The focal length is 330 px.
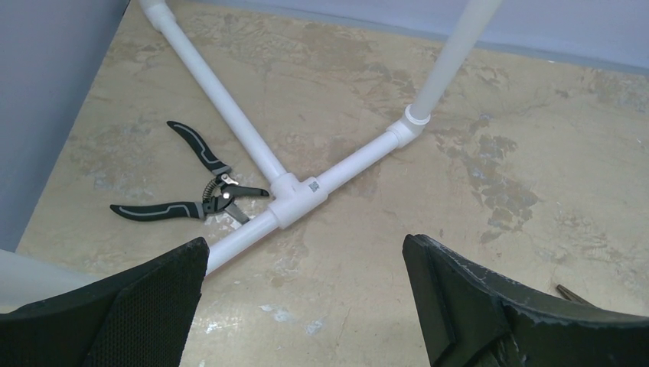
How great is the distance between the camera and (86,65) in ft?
1.423

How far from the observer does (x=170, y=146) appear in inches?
16.18

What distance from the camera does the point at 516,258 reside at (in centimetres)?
41.4

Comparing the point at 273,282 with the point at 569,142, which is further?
the point at 569,142

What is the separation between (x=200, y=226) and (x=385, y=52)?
0.379 meters

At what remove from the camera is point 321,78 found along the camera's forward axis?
0.484m

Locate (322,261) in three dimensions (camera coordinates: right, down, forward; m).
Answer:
(-0.008, 0.087, 0.381)

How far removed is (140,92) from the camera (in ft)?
1.430

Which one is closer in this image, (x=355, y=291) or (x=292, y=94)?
(x=355, y=291)

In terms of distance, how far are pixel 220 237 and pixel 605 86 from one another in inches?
26.10

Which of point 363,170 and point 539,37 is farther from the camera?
point 539,37

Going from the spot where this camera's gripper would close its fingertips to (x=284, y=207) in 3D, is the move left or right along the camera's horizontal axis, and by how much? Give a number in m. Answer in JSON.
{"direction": "left", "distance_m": 0.043}

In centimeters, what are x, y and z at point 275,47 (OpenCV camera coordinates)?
(-8.1, -21.1, 49.6)

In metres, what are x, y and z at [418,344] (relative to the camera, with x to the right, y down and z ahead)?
(0.098, 0.174, 0.360)

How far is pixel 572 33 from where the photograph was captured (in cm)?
55.8

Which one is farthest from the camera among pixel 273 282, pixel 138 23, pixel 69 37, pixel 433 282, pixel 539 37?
pixel 539 37

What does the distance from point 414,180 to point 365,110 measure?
0.122 m

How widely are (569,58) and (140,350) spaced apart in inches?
28.95

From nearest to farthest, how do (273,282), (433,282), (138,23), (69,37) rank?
1. (433,282)
2. (273,282)
3. (69,37)
4. (138,23)

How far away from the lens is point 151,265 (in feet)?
0.334

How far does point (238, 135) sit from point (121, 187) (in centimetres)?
14.9

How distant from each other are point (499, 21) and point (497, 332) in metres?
0.619

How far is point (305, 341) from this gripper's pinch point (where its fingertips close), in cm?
24.4

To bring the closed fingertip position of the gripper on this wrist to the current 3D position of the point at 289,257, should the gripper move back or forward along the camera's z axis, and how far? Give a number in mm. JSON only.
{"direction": "forward", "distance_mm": 230}

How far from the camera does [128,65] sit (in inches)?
17.71

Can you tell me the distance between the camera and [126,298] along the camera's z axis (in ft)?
0.268

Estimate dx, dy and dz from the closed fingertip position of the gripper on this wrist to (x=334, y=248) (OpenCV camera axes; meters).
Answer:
(0.013, 0.049, 0.240)
